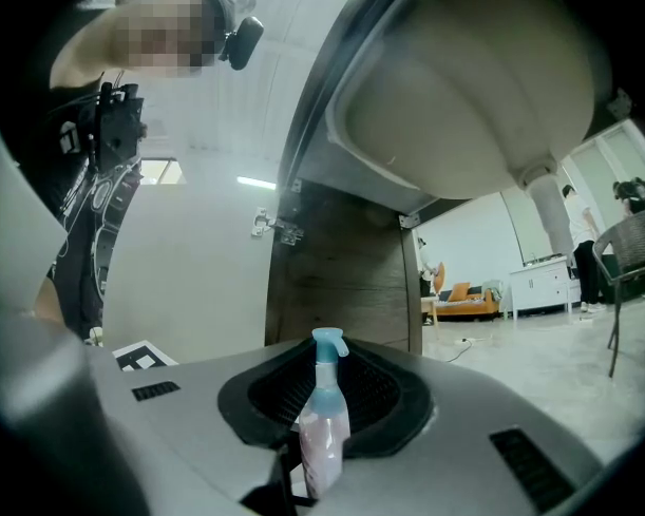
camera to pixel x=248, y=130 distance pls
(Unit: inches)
78.4in or so.
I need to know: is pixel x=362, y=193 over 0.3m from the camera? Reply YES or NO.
YES.
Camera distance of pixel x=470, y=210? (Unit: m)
2.695m.
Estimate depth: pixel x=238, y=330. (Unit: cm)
About 23.8cm from the camera.
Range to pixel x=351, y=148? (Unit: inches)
Depth: 11.3in.
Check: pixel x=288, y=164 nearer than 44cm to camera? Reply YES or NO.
YES.
